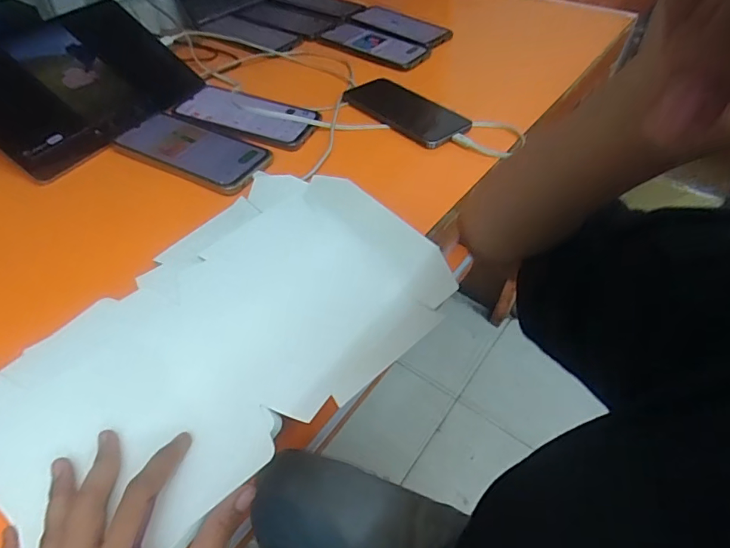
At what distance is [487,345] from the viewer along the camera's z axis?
1274mm

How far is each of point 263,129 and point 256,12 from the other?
356 mm

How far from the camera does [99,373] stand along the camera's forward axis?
0.303 metres

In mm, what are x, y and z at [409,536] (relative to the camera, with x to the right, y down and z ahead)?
(47, 286, 506)

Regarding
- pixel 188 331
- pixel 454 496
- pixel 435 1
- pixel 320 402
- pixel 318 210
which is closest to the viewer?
pixel 320 402

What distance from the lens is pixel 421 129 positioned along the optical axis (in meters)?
0.536

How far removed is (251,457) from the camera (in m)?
0.274

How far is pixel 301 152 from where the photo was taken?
50.8 cm

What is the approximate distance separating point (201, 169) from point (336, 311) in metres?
0.230

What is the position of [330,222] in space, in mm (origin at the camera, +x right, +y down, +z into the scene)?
(-31, -45, 394)

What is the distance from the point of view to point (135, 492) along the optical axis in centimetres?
23.5

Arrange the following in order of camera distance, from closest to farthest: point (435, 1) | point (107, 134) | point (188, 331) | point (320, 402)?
point (320, 402) → point (188, 331) → point (107, 134) → point (435, 1)

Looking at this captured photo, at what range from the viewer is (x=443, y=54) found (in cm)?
87.1

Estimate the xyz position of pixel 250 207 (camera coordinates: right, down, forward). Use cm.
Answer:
(-10.9, -6.3, 42.5)

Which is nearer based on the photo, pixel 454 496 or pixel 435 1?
pixel 435 1

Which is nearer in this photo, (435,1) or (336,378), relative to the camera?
(336,378)

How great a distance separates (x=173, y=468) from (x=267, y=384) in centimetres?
7.7

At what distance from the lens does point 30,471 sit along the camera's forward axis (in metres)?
0.262

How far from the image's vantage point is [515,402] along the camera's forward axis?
121.5cm

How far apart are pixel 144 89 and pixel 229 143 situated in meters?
0.143

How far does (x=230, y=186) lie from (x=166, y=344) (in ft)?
0.617

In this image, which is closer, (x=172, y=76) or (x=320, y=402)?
(x=320, y=402)

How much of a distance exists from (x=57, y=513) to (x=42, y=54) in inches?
19.37
